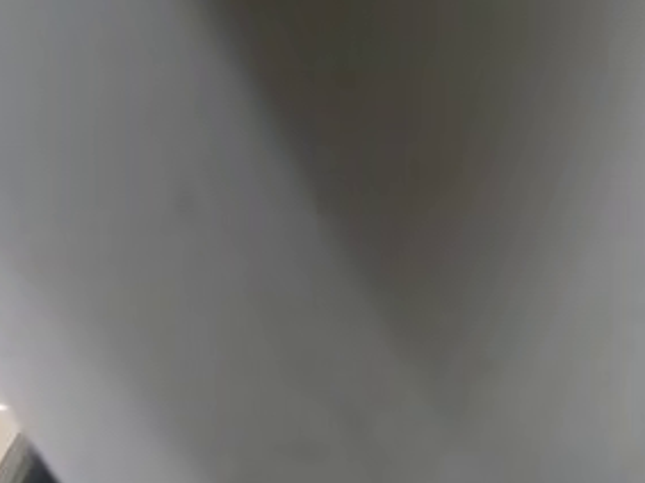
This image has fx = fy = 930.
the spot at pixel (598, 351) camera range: 6.3 centimetres
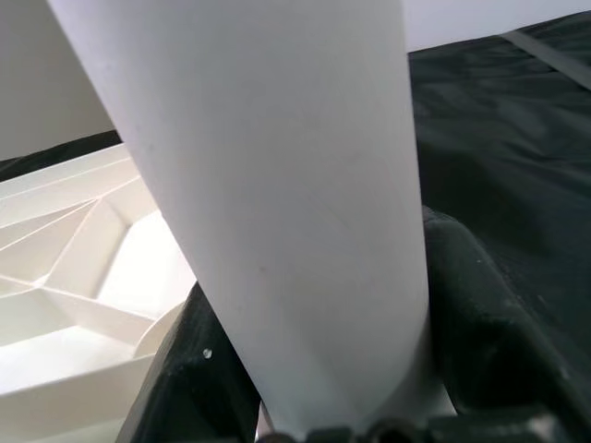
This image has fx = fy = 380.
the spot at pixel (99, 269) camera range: 25.4 centimetres
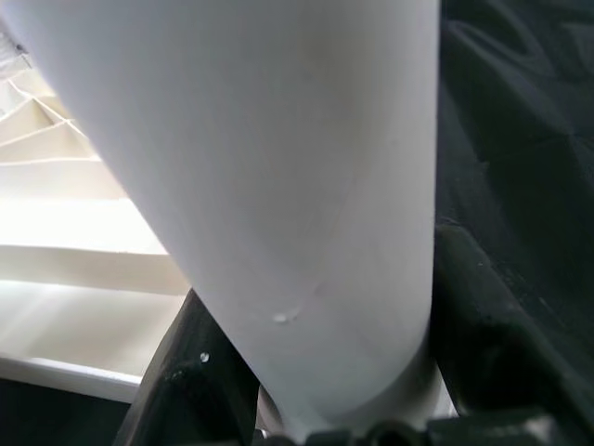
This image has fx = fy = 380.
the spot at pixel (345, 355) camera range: 5.7 centimetres
